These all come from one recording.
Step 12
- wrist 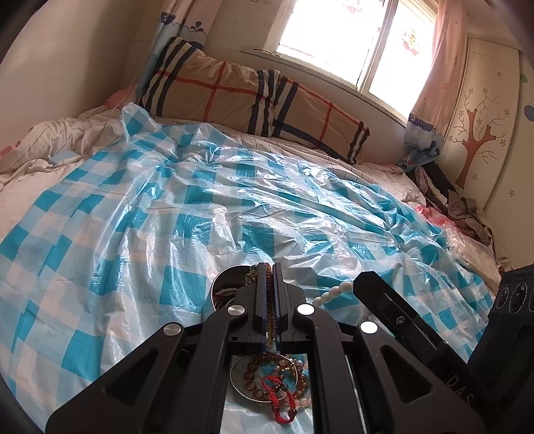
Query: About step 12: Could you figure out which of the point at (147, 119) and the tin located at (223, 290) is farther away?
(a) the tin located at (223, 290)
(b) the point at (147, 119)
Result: b
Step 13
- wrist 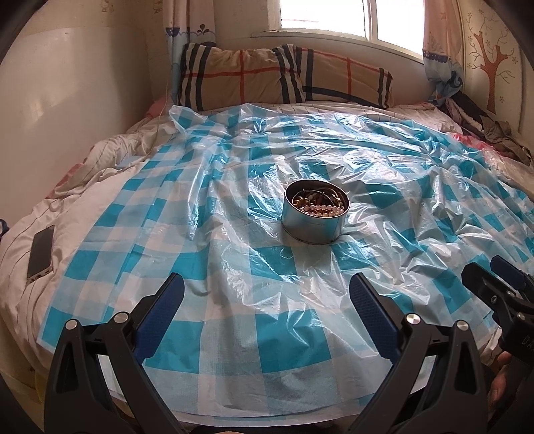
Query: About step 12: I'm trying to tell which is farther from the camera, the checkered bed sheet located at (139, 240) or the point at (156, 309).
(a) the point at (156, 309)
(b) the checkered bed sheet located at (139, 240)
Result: b
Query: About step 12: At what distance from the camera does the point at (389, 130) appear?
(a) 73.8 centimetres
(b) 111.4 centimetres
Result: b
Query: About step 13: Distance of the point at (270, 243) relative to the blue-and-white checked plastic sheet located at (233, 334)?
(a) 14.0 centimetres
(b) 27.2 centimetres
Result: a
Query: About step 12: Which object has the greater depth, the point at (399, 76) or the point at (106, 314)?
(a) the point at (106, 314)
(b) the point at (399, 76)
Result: b
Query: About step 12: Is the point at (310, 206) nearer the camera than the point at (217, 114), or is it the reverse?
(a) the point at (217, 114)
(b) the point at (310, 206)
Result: b
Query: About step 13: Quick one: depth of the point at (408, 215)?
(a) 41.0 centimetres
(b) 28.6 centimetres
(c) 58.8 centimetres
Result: b
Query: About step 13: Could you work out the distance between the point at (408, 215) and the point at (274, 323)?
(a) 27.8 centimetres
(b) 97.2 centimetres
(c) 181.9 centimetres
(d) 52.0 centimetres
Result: a
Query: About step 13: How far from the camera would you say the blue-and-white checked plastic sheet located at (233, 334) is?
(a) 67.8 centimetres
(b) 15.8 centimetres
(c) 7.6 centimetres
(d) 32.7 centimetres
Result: b
